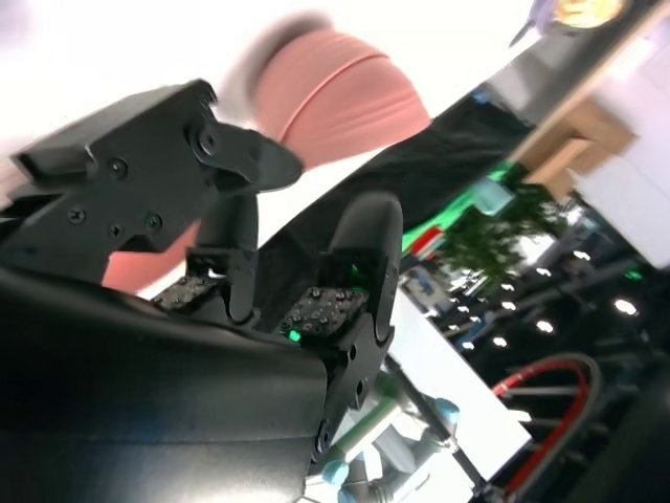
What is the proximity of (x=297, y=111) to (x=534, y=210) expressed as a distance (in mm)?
3675

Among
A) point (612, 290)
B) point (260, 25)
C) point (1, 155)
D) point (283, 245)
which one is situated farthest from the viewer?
point (612, 290)

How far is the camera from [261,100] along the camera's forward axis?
308mm

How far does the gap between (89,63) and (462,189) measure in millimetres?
964

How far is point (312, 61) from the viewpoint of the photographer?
273 millimetres

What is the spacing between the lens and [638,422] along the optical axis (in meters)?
3.178

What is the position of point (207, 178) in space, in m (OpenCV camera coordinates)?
(-0.030, -0.018, 0.096)

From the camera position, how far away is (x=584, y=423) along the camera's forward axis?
381.2 centimetres

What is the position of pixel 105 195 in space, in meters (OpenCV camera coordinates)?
(-0.041, -0.010, 0.072)

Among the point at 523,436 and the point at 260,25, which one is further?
the point at 523,436

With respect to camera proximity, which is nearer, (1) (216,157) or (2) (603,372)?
(1) (216,157)

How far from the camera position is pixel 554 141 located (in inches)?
83.21

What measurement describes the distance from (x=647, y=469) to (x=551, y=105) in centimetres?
274.1

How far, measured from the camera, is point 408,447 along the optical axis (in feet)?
5.071

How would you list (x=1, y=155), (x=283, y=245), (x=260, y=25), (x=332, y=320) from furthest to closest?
(x=283, y=245)
(x=260, y=25)
(x=1, y=155)
(x=332, y=320)

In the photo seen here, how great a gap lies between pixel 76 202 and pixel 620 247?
527.8 centimetres

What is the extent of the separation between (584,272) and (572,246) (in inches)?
13.72

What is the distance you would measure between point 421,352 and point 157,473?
7.244 feet

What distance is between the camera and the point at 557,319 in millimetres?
4995

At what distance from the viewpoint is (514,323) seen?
5152 millimetres

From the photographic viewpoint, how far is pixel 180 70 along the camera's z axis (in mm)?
251

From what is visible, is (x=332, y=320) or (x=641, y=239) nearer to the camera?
(x=332, y=320)

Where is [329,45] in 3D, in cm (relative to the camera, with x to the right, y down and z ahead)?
(-0.6, -14.1, 27.7)
